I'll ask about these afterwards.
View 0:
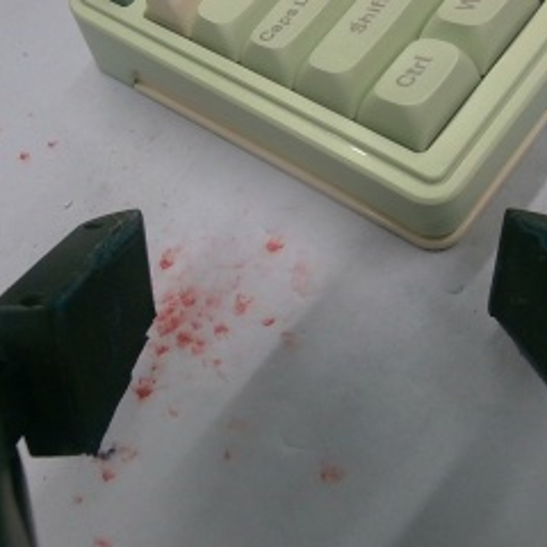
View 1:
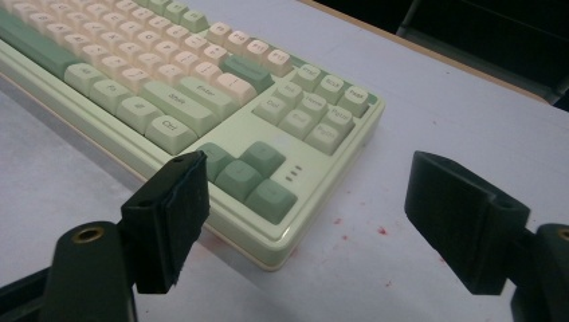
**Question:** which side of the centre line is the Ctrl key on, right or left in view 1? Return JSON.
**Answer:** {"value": "left"}

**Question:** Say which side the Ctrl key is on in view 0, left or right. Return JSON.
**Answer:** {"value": "right"}

